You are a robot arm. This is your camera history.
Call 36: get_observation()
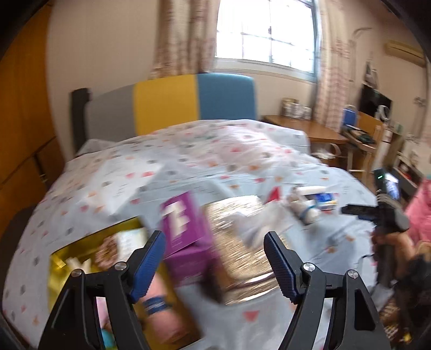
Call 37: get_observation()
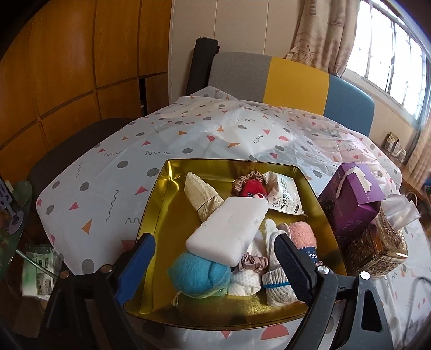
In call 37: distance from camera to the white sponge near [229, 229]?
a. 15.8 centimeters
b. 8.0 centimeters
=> a
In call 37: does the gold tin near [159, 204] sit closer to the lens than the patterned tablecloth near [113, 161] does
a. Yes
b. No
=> a
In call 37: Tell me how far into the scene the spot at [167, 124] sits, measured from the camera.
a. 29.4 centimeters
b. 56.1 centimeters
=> b
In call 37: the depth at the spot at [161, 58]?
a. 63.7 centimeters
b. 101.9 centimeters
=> b
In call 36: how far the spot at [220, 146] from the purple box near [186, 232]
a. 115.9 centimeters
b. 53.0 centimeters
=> b
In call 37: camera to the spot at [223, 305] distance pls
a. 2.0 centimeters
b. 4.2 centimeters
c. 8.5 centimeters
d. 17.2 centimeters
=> d
